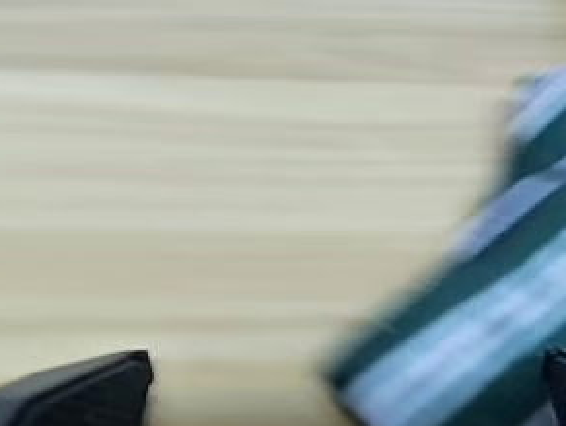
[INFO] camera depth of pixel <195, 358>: 10.4 cm.
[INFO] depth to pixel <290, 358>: 10.5 cm.
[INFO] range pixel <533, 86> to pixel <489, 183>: 4.3 cm.
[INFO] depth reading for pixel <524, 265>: 11.9 cm.
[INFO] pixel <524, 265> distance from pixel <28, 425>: 9.7 cm.
